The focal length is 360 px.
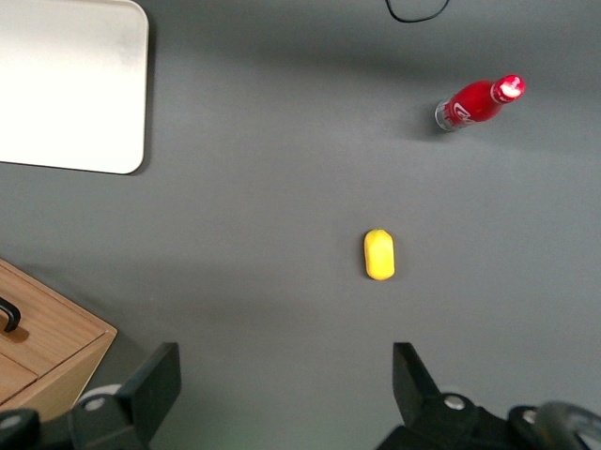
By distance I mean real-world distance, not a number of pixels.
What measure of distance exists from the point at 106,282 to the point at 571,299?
0.794m

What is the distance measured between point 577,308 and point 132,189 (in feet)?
2.545

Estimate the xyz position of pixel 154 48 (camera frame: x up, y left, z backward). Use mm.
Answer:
(280, 238, -567)

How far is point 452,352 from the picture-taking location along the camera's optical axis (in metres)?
0.623

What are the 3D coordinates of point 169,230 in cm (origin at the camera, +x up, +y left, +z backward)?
(-0.8, 22.7, -60.6)

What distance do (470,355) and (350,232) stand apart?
30.2 cm

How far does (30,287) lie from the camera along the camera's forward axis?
59.7 centimetres

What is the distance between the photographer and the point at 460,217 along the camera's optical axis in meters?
0.591

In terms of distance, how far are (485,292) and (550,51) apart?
15.49 inches

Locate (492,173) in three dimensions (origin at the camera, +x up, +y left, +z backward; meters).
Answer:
(0.083, -0.303, -0.581)

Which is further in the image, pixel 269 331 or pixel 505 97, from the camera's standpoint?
pixel 269 331

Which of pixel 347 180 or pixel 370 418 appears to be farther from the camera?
pixel 370 418

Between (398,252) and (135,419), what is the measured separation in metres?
0.537

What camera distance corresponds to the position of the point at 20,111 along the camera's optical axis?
58.5cm

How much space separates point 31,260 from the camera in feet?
2.033

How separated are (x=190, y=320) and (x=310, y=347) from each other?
21.4 cm

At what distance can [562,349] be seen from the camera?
24.33 inches

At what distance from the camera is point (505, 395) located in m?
0.631

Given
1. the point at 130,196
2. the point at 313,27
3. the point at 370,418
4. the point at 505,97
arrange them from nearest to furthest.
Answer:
the point at 505,97
the point at 313,27
the point at 130,196
the point at 370,418

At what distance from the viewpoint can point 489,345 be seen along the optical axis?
2.033ft

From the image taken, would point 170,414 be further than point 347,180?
Yes

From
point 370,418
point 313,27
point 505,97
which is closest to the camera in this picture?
point 505,97

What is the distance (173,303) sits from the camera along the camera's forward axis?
24.55 inches
